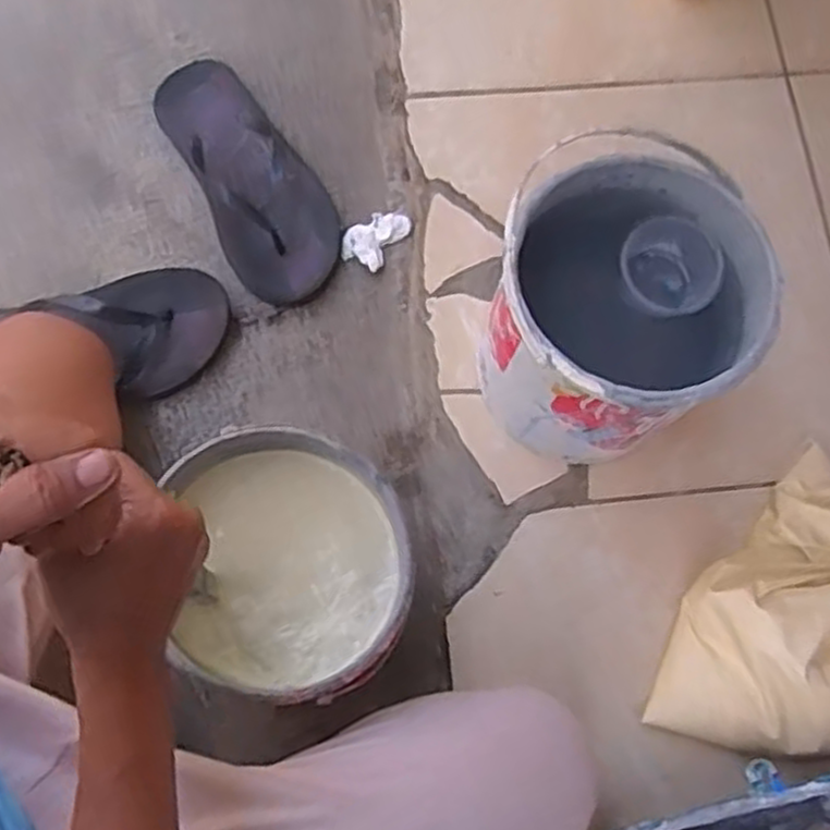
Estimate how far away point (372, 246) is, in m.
0.780
